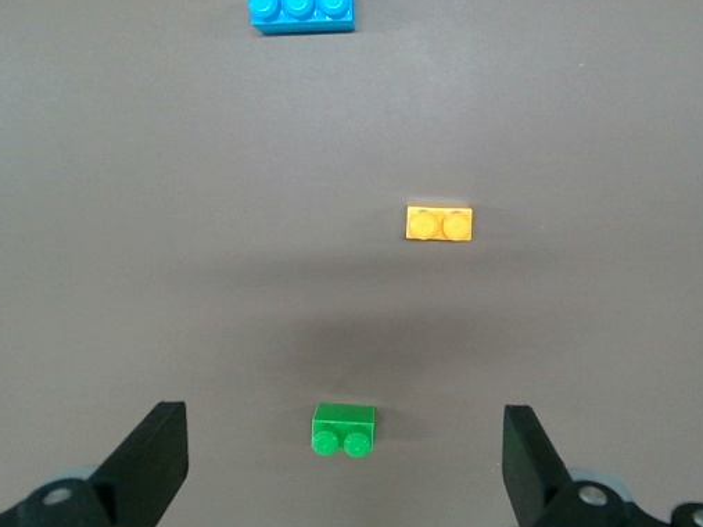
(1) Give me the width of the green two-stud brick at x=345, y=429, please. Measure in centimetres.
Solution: Close to 6.4 centimetres.
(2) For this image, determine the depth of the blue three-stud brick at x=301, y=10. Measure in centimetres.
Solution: 48.4 centimetres.
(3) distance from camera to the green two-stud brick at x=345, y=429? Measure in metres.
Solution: Somewhere near 0.545 metres.
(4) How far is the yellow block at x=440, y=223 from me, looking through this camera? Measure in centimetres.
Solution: I'd estimate 51.1 centimetres.
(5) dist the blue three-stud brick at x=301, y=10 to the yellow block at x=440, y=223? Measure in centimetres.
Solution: ~23.3 centimetres
